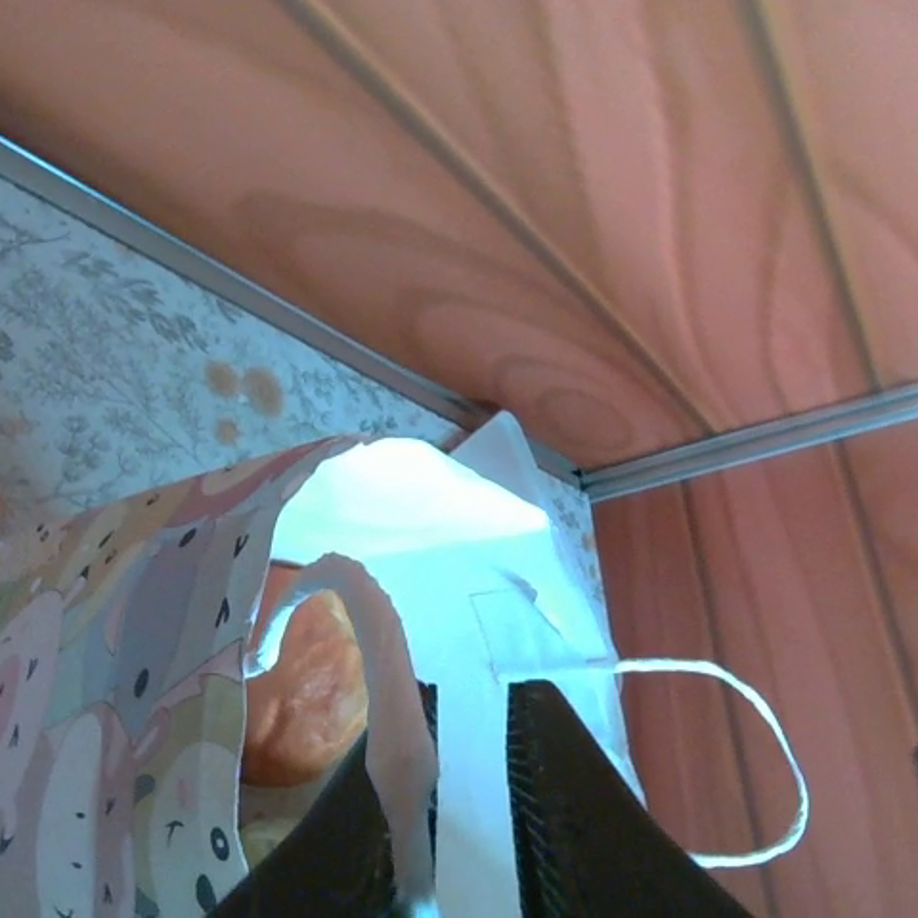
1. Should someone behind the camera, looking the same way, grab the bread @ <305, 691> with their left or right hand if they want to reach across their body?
right
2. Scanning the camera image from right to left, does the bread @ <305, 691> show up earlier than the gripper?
no
